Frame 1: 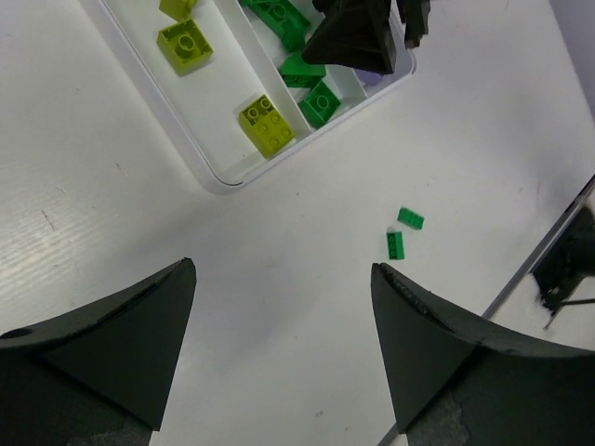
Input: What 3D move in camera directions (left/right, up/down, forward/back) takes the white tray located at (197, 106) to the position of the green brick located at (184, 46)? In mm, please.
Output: left by 8mm, up by 48mm, back by 12mm
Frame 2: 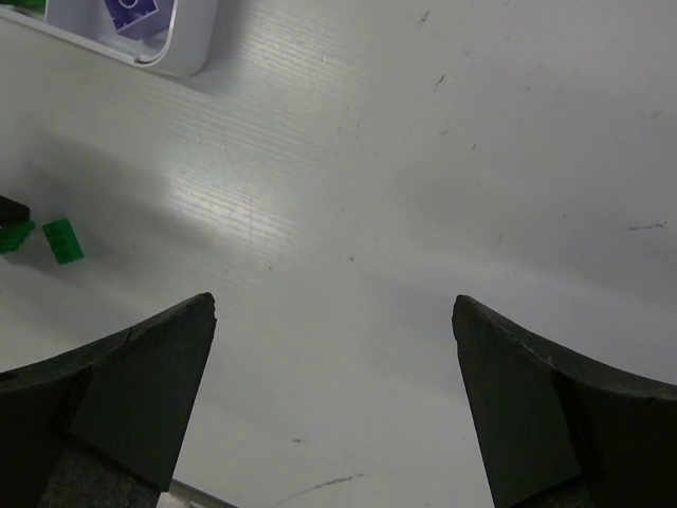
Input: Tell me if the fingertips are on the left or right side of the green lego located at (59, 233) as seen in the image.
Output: right
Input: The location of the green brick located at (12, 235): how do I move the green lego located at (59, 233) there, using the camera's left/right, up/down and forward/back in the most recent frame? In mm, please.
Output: left by 38mm, down by 1mm, forward by 4mm
